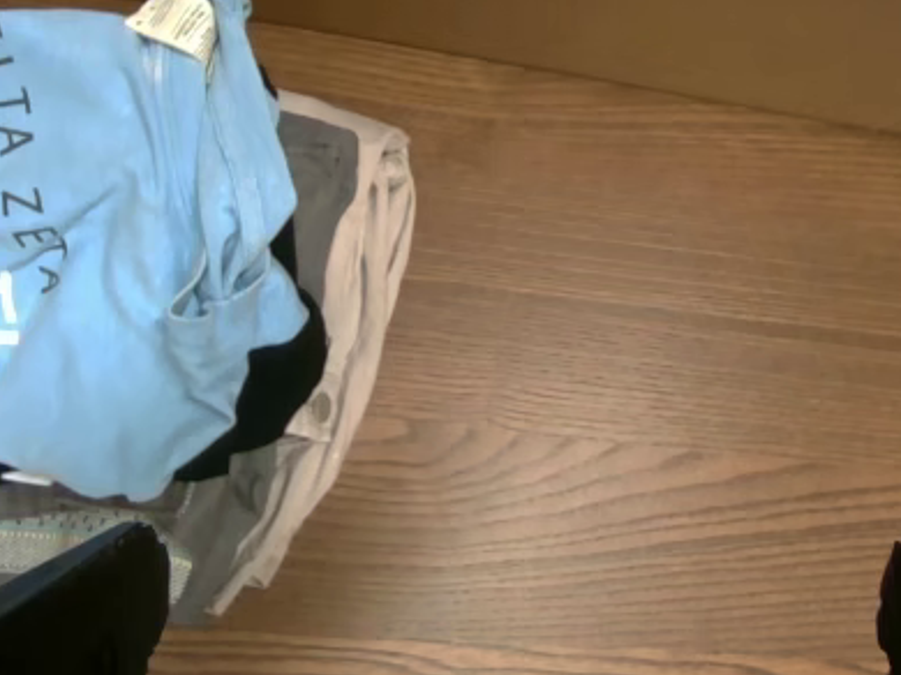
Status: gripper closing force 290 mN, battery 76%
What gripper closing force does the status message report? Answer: The reported gripper closing force is 290 mN.
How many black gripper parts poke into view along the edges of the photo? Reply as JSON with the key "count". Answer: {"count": 2}
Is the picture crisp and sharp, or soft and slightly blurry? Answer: Soft and slightly blurry
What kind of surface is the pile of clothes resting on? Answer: A brown wood-grain surface
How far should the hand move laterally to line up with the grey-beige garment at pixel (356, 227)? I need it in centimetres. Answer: left by 9.6 cm
